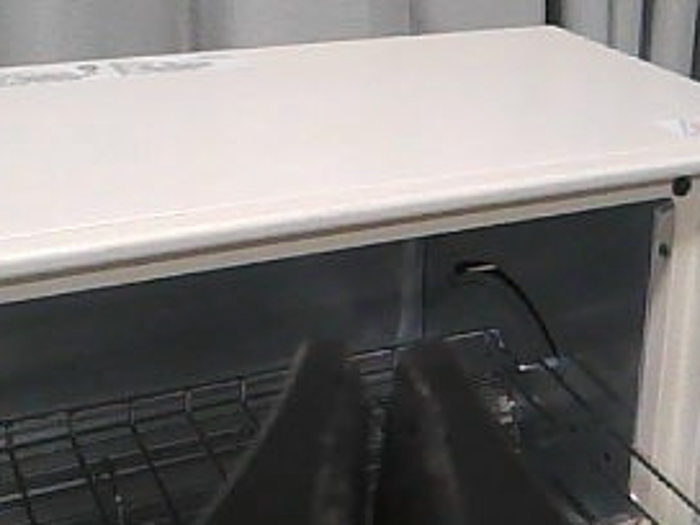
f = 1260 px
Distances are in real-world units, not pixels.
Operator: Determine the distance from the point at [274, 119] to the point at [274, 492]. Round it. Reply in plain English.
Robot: Straight-line distance, the point at [274, 119] to the point at [274, 492]: 40 centimetres.
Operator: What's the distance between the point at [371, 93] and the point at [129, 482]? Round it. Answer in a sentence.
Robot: The estimated distance from the point at [129, 482] to the point at [371, 93] is 19 centimetres.
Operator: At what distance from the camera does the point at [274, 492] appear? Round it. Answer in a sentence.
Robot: The distance between the lens and the point at [274, 492] is 9 centimetres.
